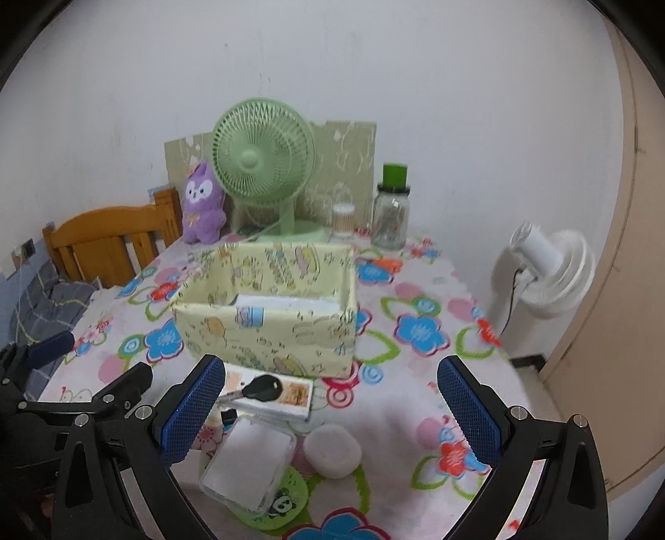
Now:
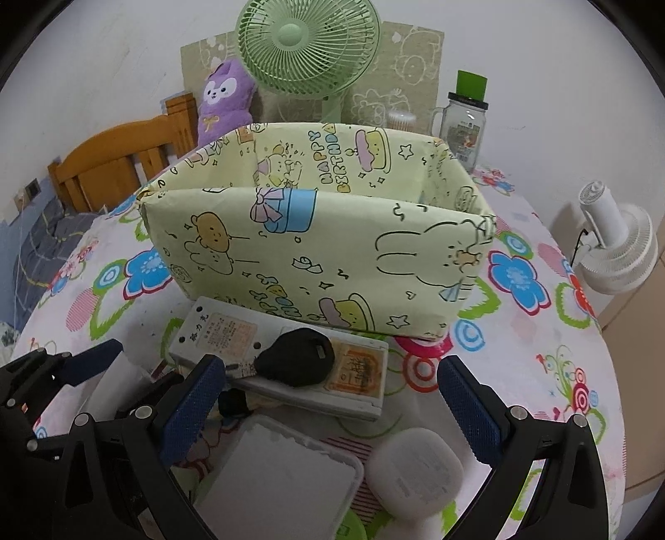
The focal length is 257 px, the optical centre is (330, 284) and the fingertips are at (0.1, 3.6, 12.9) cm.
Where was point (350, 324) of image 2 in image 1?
[292, 371]
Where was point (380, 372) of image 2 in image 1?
[307, 395]
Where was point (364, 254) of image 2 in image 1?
[289, 335]
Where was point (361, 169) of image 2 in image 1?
[301, 272]
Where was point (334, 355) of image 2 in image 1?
[282, 387]
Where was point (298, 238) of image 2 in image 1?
[258, 330]
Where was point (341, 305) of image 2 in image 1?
[285, 361]
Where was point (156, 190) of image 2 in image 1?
[180, 301]
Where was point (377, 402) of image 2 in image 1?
[305, 409]
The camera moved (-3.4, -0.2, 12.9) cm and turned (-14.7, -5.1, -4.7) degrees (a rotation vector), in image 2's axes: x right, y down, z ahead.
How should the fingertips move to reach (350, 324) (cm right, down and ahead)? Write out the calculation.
Match in image 1: (292, 371)
Lens distortion: too large to triangulate
Estimated depth ≈ 16.0 cm
Right of the camera = (x - centre x) · depth / focal length = (350 - 330) · 16.0 / 257 = 1.2 cm
Down from the camera = (y - centre y) · depth / focal length = (324 - 284) · 16.0 / 257 = 2.5 cm
From the fingertips = (right, down, depth) - fingertips = (1.2, 2.5, 16.0) - (0.1, 3.6, 12.9) = (1.1, -1.1, 3.1) cm
Between the fingers? no
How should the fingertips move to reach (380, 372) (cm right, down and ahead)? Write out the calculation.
Match in image 1: (307, 395)
Lens distortion: too large to triangulate
Estimated depth ≈ 13.0 cm
Right of the camera ≈ 2.7 cm
Down from the camera ≈ 4.7 cm
From the fingertips = (right, down, depth) - fingertips = (2.7, 4.7, 13.0) - (0.1, 3.6, 12.9) = (2.6, 1.1, 0.1) cm
Between the fingers? maybe
